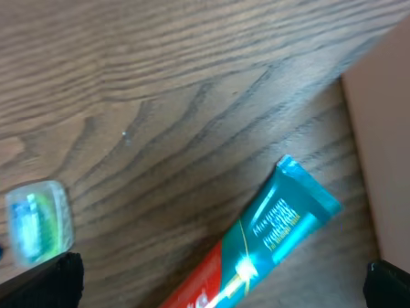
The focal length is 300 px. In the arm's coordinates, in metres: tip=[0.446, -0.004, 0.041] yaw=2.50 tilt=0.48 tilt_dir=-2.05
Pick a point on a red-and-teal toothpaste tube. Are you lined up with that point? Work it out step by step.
Red-and-teal toothpaste tube: pixel (251, 254)
Where the gripper would land: (227, 240)
Gap right in the picture ~ 0.011 m
Gap up in the picture ~ -0.006 m
Picture right, in the arm's axes = (cos(yaw), sin(yaw)) = (cos(2.50), sin(2.50)) = (-0.801, 0.598)
Picture up, in the arm's axes = (-sin(yaw), cos(yaw)) = (-0.598, -0.801)
Move = gap right * picture right + gap up * picture up = 0.011 * (-0.801, 0.598) + (-0.006) * (-0.598, -0.801) = (-0.005, 0.011) m
Goal = tip + move = (0.446, -0.004) + (-0.005, 0.011) = (0.441, 0.007) m
Distance to move = sqrt((-0.005)**2 + 0.011**2) = 0.012 m
Lined up (within 0.02 m)? 0.012 < 0.02, so yes
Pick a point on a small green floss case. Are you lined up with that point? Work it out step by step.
Small green floss case: pixel (37, 222)
Where the gripper would land: (227, 240)
Gap right in the picture ~ -0.088 m
Gap up in the picture ~ 0.007 m
Picture right, in the arm's axes = (cos(yaw), sin(yaw)) = (cos(2.50), sin(2.50)) = (-0.801, 0.598)
Picture up, in the arm's axes = (-sin(yaw), cos(yaw)) = (-0.598, -0.801)
Move = gap right * picture right + gap up * picture up = -0.088 * (-0.801, 0.598) + 0.007 * (-0.598, -0.801) = (0.066, -0.058) m
Goal = tip + move = (0.446, -0.004) + (0.066, -0.058) = (0.512, -0.062) m
Distance to move = sqrt(0.066**2 + (-0.058)**2) = 0.088 m
Lined up (within 0.02 m)? 0.088 >= 0.02, so no
